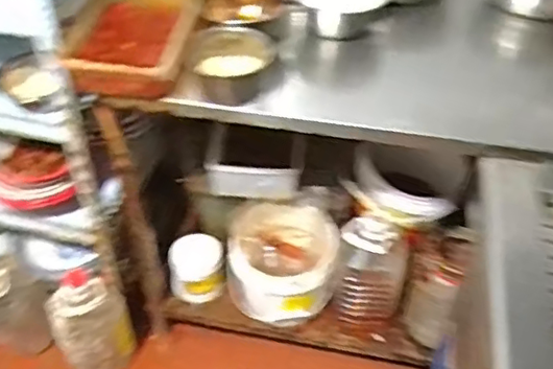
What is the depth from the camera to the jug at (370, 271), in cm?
148.9
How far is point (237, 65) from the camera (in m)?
1.062
